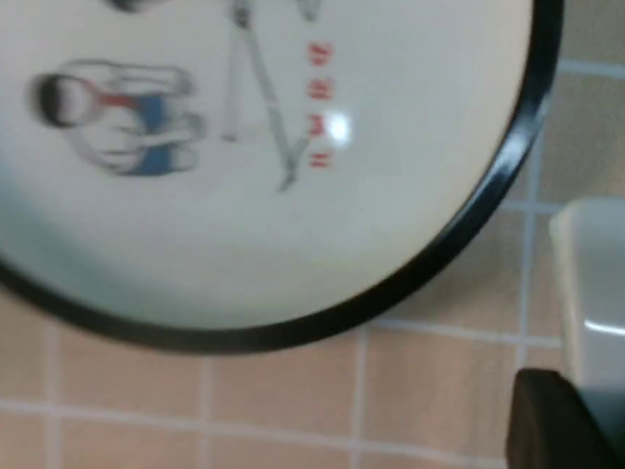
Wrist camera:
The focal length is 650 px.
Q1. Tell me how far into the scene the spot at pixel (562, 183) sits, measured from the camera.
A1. 0.181 meters

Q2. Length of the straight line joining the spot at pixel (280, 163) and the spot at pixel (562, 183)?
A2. 0.080 meters

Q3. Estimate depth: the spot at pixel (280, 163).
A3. 0.184 meters

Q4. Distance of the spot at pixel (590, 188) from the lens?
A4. 0.180 meters

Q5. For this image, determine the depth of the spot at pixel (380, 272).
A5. 0.171 meters

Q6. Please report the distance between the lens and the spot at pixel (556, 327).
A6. 0.187 meters

